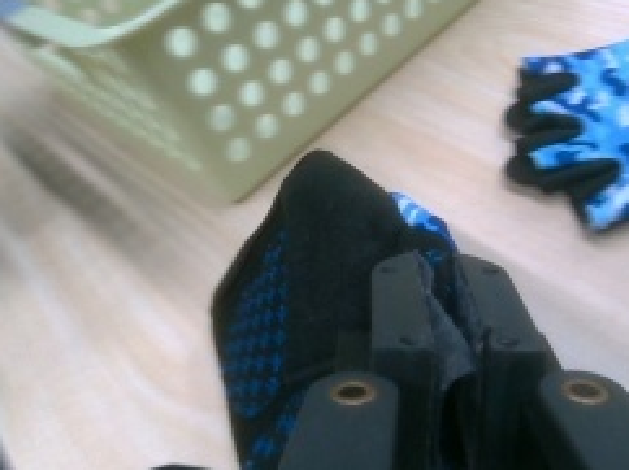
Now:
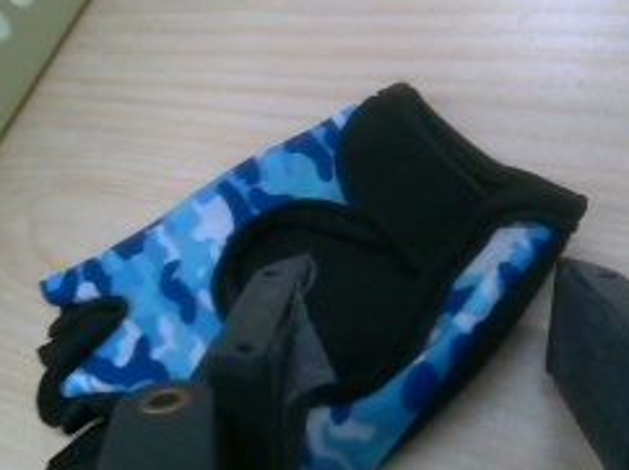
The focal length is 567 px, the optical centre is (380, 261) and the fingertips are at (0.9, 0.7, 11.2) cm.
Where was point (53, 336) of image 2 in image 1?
[525, 83]
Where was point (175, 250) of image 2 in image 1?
[615, 62]
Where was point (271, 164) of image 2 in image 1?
out of view
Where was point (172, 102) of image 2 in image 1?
[605, 1]
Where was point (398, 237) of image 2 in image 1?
out of view
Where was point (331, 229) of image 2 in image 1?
out of view
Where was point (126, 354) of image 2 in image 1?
[576, 100]
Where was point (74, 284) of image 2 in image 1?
[546, 62]
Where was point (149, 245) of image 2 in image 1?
[597, 57]
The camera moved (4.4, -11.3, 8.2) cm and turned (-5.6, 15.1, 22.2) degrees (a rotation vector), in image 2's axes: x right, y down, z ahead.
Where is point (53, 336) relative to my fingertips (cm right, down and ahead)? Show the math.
Match in image 1: (525, 83)
Lens distortion: small
Corrected for the turn = (525, 83) rotated by (5.6, -15.1, -22.2) degrees = (289, 10)
Parallax in y = 10 - 336 = -326 px
Pixels from centre = 10 - 261 = -251 px
Depth = (focal length * move down - pixels from centre * move ahead) / parallax = (567 * (-11.3) - (-251) * 8.2) / (-326) = (-6407.1 - (-2058.2)) / (-326) = -4348.9 / (-326) = 13.3 cm
Right of the camera = (x - centre x) * depth / focal length = (53 - 380) * 13.3 / 567 = -7.7 cm
Down from the camera = (y - centre y) * depth / focal length = (336 - 261) * 13.3 / 567 = 1.8 cm
From the fingertips = (right, down, depth) - fingertips = (-7.7, 1.8, 13.3) - (0.9, 0.7, 11.2) = (-8.6, 1.1, 2.1) cm
If I closed now, would that point be between the fingertips? no
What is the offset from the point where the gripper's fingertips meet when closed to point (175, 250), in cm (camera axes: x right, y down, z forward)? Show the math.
Match in image 1: (615, 62)
Lens distortion: small
Corrected for the turn = (615, 62) rotated by (5.6, -15.1, -22.2) degrees = (364, -36)
Parallax in y = -36 - 250 = -286 px
Pixels from centre = -36 - 261 = -297 px
Depth = (focal length * move down - pixels from centre * move ahead) / parallax = (567 * (-11.3) - (-297) * 8.2) / (-286) = (-6407.1 - (-2435.4)) / (-286) = -3971.7 / (-286) = 13.9 cm
Right of the camera = (x - centre x) * depth / focal length = (175 - 380) * 13.9 / 567 = -5.0 cm
Down from the camera = (y - centre y) * depth / focal length = (250 - 261) * 13.9 / 567 = -0.3 cm
From the fingertips = (right, down, depth) - fingertips = (-5.0, -0.3, 13.9) - (0.9, 0.7, 11.2) = (-5.9, -1.0, 2.7) cm
If I closed now, would that point be between the fingertips? no
